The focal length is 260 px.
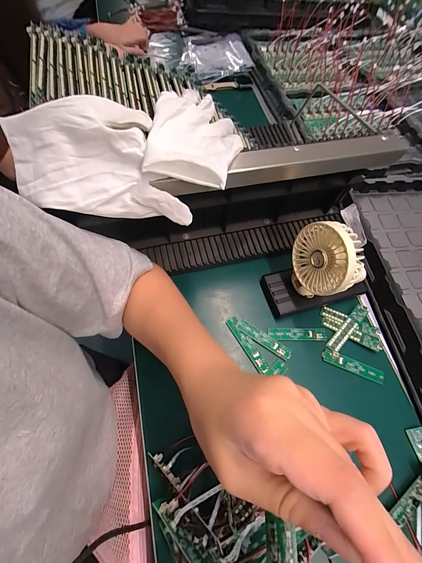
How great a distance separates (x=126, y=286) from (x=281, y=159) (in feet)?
0.722

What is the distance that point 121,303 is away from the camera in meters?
0.264

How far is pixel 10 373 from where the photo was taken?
17.6 cm

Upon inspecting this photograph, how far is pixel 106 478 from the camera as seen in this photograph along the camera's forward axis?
30.8 centimetres

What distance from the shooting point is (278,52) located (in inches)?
26.57

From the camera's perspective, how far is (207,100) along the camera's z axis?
33.4cm

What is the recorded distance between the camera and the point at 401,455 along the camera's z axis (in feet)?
1.041

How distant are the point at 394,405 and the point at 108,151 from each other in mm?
453

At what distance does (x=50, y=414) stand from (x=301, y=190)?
38.2 cm

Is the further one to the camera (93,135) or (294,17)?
(294,17)

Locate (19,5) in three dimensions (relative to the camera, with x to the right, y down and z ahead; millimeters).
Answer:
(-294, -423, 398)

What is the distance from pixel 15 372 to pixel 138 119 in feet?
0.779

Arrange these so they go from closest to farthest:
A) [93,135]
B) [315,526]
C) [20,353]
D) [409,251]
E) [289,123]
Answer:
[315,526], [20,353], [93,135], [409,251], [289,123]

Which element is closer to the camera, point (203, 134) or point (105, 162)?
point (105, 162)

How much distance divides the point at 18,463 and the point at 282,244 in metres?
0.393

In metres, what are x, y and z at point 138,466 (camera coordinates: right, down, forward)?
(-0.093, 0.236, 0.330)

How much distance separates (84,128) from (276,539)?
36.4 centimetres

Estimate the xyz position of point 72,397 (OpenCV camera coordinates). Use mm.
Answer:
(-122, 102, 229)

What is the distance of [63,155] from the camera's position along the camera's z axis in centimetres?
24.2

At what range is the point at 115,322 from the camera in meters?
0.267

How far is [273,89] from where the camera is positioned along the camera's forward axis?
613 millimetres

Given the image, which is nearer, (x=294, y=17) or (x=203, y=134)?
(x=203, y=134)

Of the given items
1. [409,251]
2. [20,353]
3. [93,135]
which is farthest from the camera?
[409,251]
